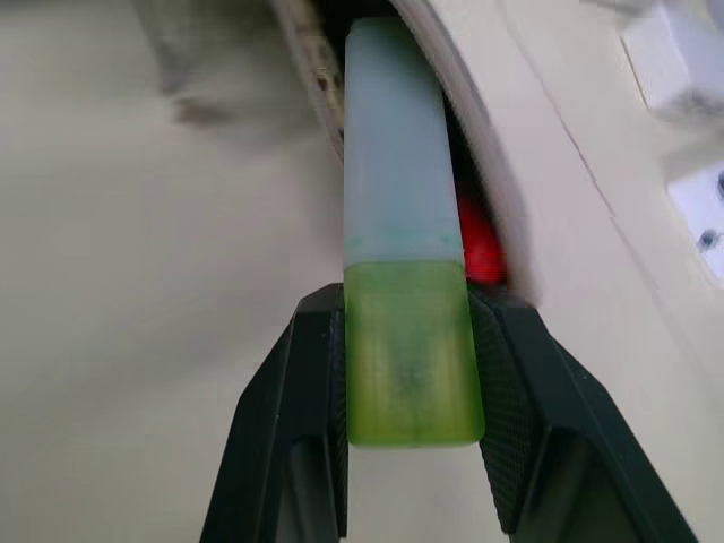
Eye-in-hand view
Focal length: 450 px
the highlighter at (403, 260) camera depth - 3.4 in
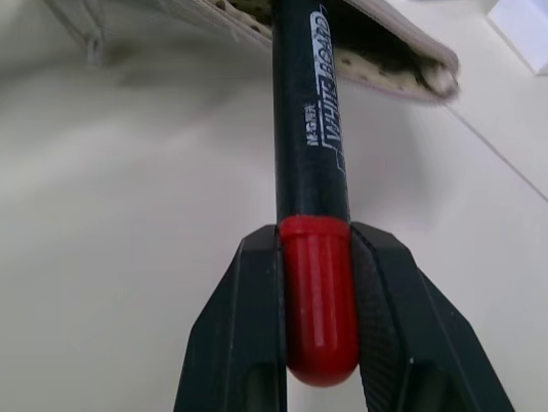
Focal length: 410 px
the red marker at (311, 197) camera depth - 3.6 in
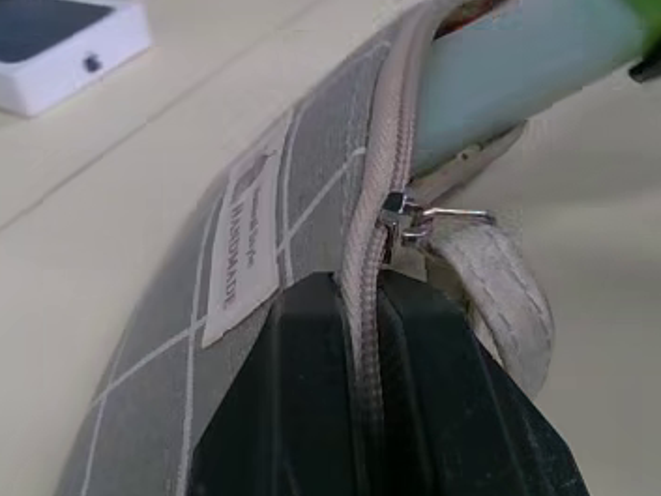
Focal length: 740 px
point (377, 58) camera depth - 5.6 in
